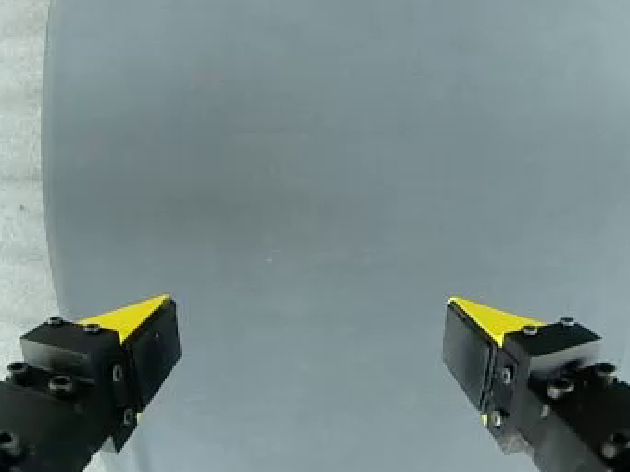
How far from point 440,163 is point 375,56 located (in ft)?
0.338

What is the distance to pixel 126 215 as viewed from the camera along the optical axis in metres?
0.315

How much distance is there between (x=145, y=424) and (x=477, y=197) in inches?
15.74

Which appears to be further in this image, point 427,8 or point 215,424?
point 215,424

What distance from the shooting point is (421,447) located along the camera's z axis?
0.366 meters

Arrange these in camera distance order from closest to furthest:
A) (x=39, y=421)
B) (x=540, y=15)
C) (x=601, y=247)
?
(x=39, y=421) → (x=540, y=15) → (x=601, y=247)

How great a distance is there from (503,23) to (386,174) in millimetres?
178

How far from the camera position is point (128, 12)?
0.278 m

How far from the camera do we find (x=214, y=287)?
32.8 centimetres

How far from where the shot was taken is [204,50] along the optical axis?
0.288m

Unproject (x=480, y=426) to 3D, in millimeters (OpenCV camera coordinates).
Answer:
(176, 213, 362)

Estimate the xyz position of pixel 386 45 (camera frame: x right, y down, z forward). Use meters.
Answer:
(0.059, -0.153, 0.288)

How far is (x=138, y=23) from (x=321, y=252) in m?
0.256

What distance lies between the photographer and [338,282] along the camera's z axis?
327 mm

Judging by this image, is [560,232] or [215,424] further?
[215,424]

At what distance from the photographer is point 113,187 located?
0.310m

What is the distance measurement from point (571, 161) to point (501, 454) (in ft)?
1.096

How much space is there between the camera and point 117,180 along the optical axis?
30.9cm

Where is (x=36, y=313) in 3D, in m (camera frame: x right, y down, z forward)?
(-0.291, 0.096, 0.335)

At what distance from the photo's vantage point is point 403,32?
0.286 meters

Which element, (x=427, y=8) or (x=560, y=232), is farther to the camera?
(x=560, y=232)

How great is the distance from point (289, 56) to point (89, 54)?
0.187 m

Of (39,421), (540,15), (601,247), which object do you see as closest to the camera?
(39,421)
